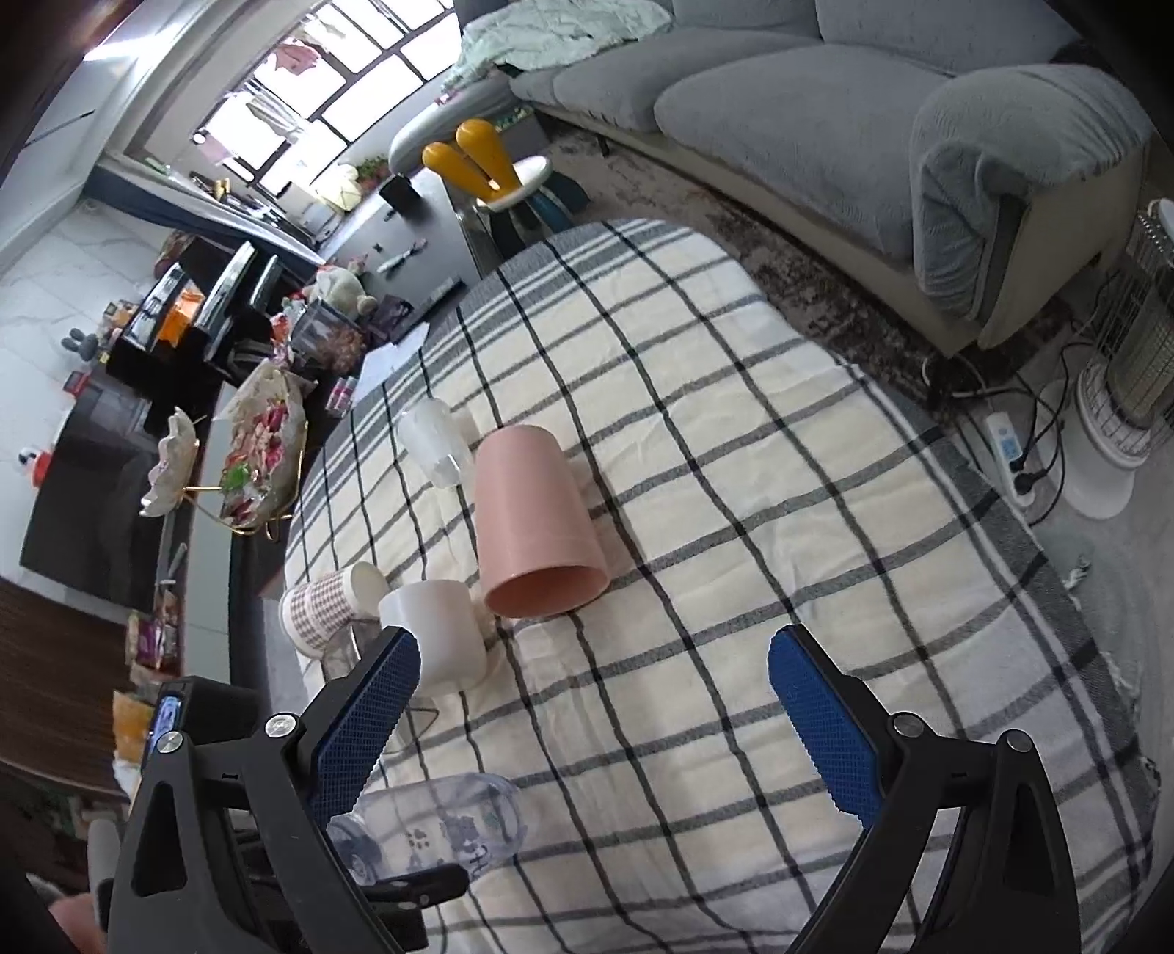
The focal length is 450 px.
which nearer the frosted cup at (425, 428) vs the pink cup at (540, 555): The pink cup.
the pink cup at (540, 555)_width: 0.064 m.
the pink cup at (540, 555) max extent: 0.122 m.
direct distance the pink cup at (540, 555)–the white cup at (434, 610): 0.095 m.
